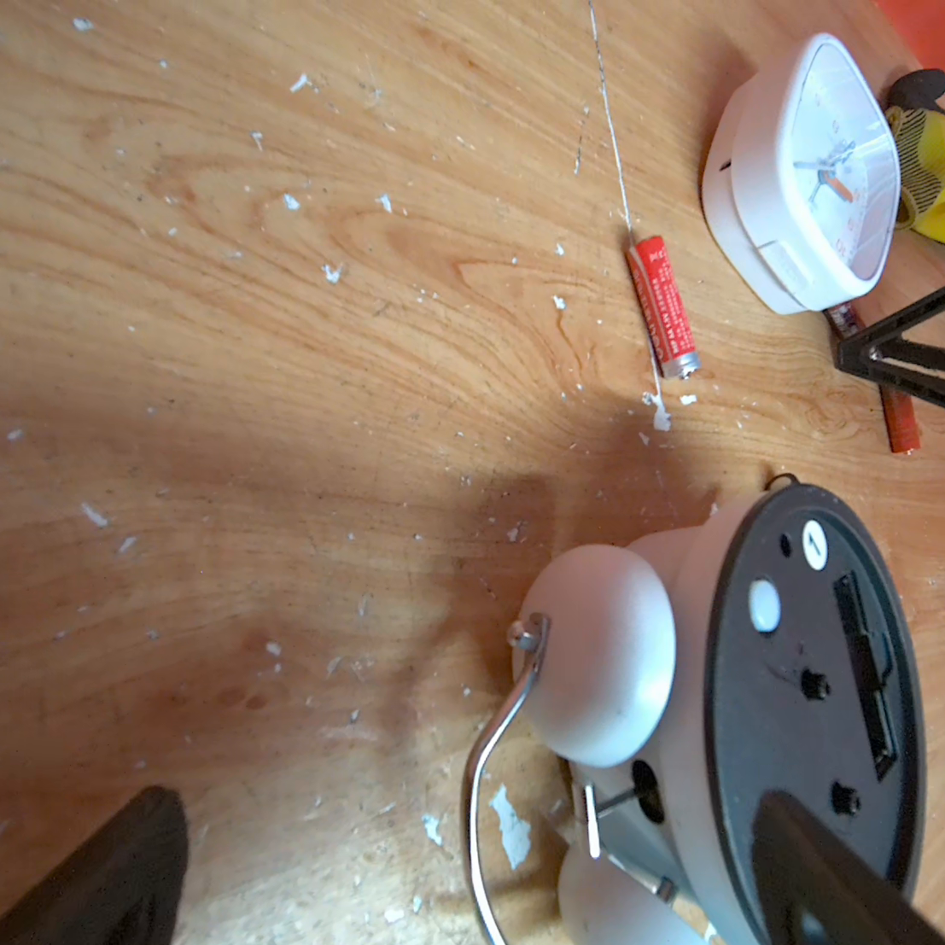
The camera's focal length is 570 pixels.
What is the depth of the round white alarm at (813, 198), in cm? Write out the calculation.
Physical span: about 10.0 cm
Edge pixels: (744, 83), (868, 290)
Apparent span = sqrt((868 - 744)^2 + (290 - 83)^2) = 241 px
Depth = focal length * physical span / apparent span = 570 * 10.0 / 241 = 23.7 cm
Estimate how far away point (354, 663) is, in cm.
13.3
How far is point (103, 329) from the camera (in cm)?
11.3
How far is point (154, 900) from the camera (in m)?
0.09
